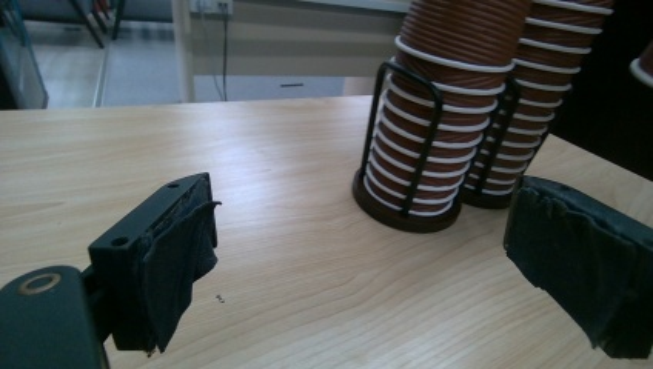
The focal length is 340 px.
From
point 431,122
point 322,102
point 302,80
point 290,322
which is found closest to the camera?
point 290,322

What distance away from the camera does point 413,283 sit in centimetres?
24.8

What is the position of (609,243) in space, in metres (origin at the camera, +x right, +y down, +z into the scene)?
(0.057, 0.012, 0.067)

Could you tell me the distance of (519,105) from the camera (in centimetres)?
29.3

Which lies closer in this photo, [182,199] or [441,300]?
[182,199]

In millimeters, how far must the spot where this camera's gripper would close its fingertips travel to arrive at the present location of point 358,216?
193

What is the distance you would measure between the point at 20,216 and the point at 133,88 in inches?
88.76

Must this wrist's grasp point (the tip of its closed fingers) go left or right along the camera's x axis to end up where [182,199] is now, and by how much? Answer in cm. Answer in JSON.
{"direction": "left", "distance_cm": 4.4}

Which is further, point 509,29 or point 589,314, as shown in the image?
point 509,29

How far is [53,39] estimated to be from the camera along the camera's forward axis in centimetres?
276.9

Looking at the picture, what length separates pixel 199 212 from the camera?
0.084 metres

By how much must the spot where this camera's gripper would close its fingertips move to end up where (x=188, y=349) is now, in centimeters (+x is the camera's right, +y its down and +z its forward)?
(-8.6, 8.5, 7.2)

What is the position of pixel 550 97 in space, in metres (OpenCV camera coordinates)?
(0.197, -0.077, 0.292)

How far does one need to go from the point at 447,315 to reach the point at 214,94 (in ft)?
5.347

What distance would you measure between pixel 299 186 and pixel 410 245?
0.391 feet

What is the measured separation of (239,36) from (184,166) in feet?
4.536

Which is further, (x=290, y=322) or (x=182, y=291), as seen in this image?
(x=290, y=322)

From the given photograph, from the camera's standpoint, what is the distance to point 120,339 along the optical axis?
0.221 feet

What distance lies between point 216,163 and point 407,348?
0.245 meters

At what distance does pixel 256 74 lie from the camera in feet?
5.422

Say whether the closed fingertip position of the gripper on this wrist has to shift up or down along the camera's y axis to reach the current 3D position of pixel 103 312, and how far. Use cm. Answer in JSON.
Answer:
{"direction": "down", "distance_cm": 1.7}

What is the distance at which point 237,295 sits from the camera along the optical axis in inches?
8.59

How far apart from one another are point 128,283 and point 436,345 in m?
0.198

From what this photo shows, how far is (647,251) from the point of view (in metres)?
0.061

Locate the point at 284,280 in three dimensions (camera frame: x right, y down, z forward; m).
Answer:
(-0.030, 0.067, 0.234)

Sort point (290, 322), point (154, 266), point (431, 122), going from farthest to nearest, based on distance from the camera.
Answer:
1. point (431, 122)
2. point (290, 322)
3. point (154, 266)

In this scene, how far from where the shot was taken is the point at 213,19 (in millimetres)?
1433
